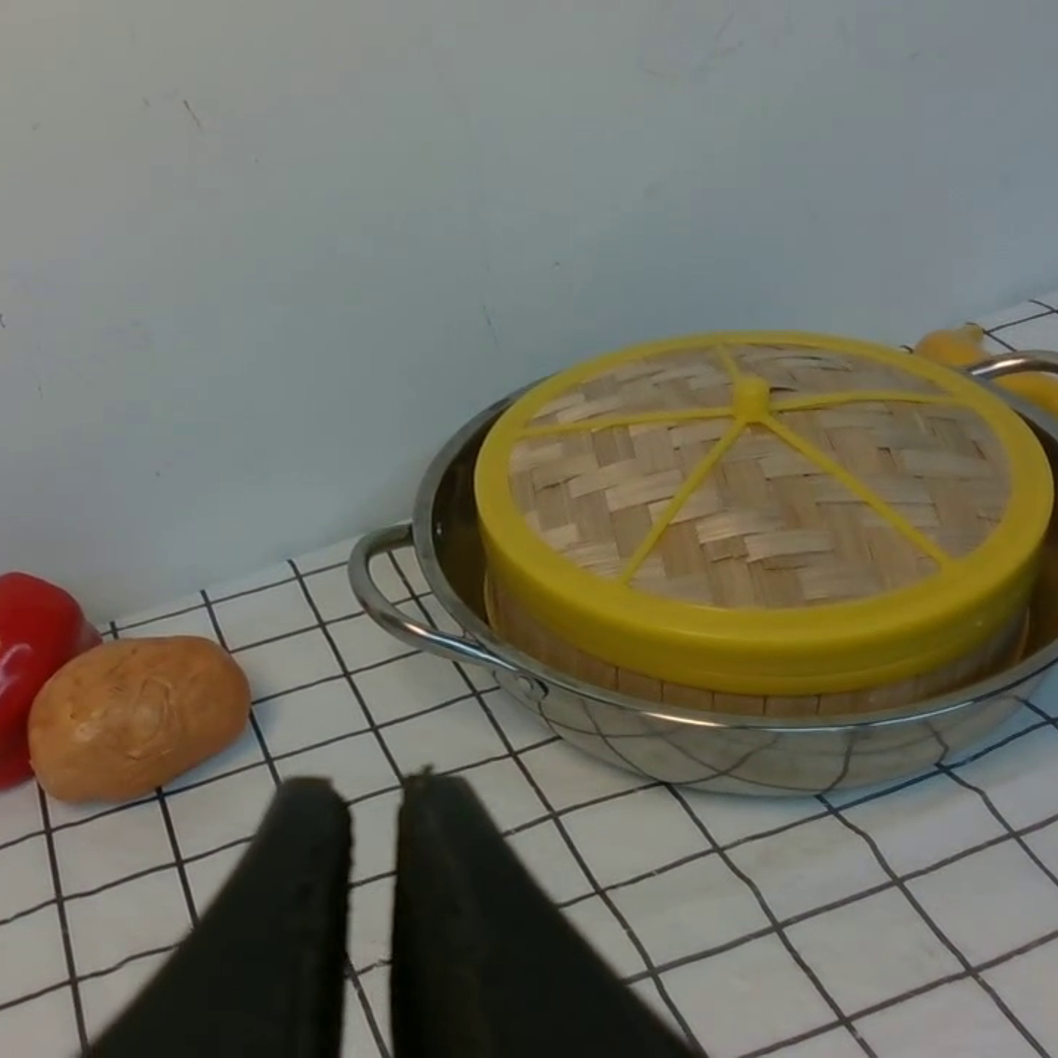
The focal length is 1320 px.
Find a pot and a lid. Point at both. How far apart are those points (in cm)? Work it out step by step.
Pot: at (686, 747), depth ~ 46.0 cm
Lid: at (766, 494), depth ~ 49.1 cm
Offset in the image plane ~ 9.6 cm
Depth offset = 49.1 - 46.0 = 3.1 cm
Straight-line distance = sqrt(offset in the image plane**2 + depth offset**2) = sqrt(9.6**2 + 3.1**2) = 10.1 cm
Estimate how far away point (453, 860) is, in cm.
9.8
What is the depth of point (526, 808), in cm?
51.2
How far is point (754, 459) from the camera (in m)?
0.503
